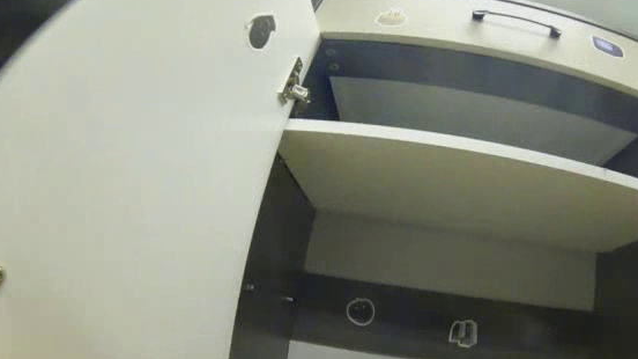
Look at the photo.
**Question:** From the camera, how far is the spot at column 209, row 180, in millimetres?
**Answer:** It's 274 millimetres away.

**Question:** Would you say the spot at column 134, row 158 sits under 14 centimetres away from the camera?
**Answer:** No.

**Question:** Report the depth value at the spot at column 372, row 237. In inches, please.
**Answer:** 21.9 inches or so.

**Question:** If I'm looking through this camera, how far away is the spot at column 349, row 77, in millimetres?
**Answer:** 525 millimetres or so.

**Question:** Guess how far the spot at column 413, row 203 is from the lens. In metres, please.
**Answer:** Estimated at 0.487 metres.

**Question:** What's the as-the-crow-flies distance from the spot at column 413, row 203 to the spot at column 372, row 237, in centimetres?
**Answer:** They're about 10.6 centimetres apart.

